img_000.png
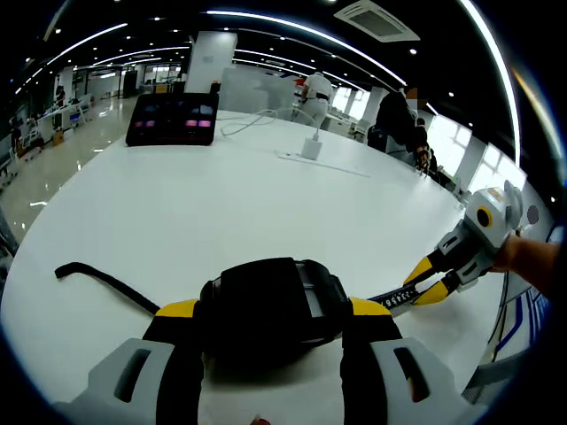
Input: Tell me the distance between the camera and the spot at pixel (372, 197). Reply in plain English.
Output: That's 414 millimeters.
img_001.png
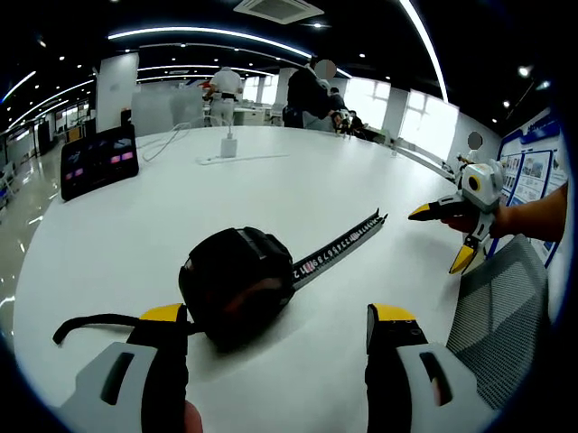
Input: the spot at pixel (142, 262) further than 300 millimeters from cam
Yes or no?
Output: no
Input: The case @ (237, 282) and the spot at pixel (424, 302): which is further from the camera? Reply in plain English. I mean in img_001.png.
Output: The spot at pixel (424, 302), it's more distant.
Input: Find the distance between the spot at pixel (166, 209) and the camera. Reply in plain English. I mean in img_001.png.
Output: Close to 265 millimeters.
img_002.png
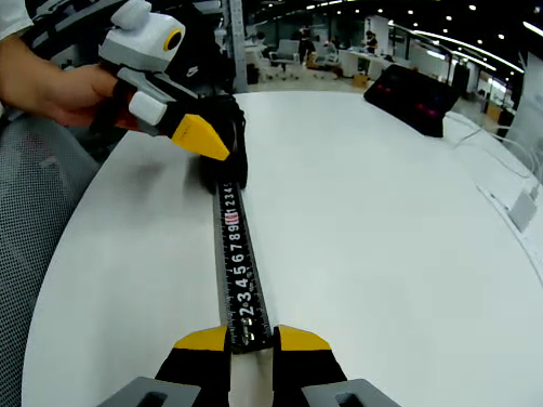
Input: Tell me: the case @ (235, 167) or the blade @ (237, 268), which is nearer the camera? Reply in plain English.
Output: I'd say the blade.
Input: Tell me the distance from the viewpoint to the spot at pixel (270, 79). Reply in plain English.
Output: Estimated at 3859 millimeters.
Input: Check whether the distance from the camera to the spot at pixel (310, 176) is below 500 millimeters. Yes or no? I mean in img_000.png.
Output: yes
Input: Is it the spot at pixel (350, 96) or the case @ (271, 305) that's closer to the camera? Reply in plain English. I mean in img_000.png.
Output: That's the case @ (271, 305).
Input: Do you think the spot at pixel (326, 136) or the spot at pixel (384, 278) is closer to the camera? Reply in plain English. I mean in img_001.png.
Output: The spot at pixel (384, 278), it seems.
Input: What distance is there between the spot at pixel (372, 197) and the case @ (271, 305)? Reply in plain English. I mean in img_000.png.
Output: I'd say 421 millimeters.
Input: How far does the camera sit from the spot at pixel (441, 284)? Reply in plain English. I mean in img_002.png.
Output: Depth: 142 millimeters.
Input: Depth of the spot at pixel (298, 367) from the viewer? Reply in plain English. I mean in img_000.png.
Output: About 112 millimeters from the camera.
